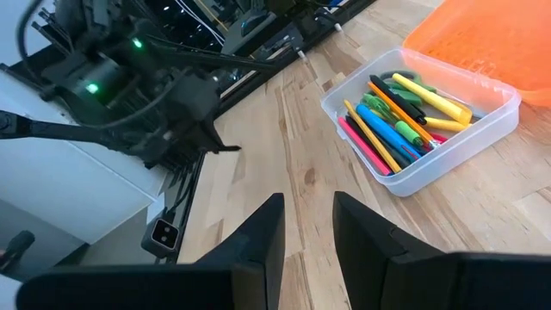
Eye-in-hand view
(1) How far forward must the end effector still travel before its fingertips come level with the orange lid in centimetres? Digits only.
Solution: 26.2
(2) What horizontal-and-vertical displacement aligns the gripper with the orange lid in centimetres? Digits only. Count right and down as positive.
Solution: (23.2, -7.4)
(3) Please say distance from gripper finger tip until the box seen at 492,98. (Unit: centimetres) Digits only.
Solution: 23.8
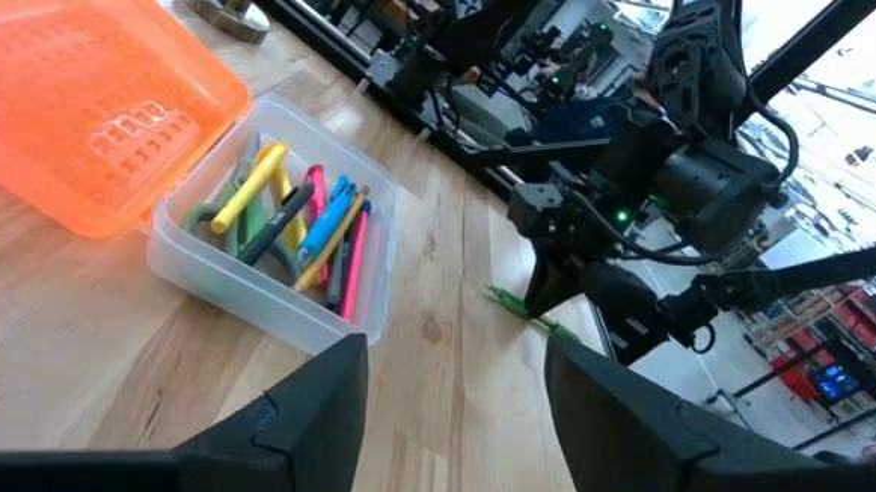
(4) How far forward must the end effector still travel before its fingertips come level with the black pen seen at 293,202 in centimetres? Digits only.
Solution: 22.9
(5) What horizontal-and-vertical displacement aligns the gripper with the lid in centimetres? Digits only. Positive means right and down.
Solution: (-21.0, -5.6)
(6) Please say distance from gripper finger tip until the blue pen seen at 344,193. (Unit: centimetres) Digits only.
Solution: 29.1
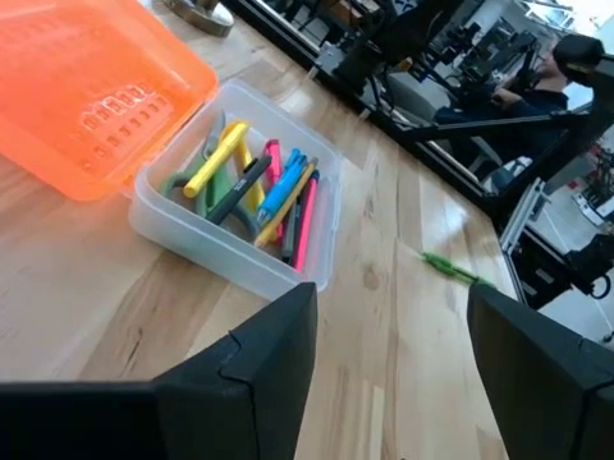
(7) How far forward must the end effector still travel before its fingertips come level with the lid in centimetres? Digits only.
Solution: 21.2
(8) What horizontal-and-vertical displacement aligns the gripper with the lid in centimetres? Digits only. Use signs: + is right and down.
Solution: (-20.9, -5.6)
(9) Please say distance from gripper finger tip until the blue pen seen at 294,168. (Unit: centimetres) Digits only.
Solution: 28.3
